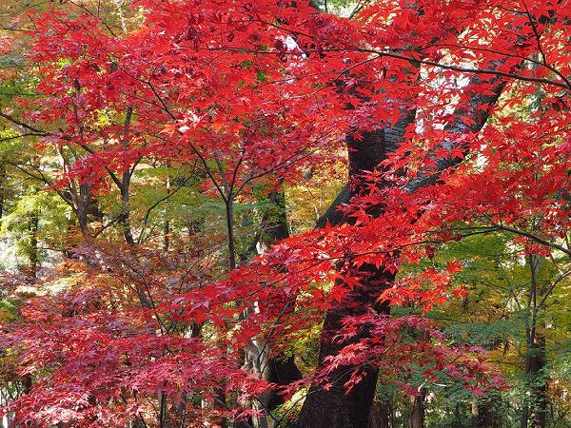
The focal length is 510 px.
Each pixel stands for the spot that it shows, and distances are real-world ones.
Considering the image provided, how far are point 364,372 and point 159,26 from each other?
3321 millimetres

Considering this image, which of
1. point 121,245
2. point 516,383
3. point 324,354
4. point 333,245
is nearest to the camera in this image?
point 333,245

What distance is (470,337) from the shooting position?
9781 mm

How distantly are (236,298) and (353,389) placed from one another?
2.31 m

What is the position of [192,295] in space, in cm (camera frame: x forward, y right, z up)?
(304, -55, -49)

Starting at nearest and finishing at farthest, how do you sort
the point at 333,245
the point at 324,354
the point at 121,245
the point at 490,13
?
the point at 490,13 < the point at 333,245 < the point at 324,354 < the point at 121,245

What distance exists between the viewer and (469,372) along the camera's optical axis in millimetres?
4828

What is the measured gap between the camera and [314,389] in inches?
201

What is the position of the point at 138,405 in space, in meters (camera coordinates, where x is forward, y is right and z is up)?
(5.49, -1.59, -2.07)

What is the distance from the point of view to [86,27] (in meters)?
4.62

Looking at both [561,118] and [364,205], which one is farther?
[364,205]

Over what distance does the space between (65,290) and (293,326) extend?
3157 mm

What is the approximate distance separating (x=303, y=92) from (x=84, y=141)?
9.19 ft

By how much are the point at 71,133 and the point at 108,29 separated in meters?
3.59

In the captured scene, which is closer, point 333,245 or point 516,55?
point 516,55

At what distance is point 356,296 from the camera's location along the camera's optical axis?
5.07m

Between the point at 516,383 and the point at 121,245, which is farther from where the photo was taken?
the point at 516,383

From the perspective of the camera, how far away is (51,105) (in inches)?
204

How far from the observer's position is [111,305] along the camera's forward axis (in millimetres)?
8062

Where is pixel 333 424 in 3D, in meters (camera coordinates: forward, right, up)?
(4.86, 0.46, -2.01)

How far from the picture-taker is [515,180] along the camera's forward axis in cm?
303

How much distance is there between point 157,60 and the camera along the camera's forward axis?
3.37 m

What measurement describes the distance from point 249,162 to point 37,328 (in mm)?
2723
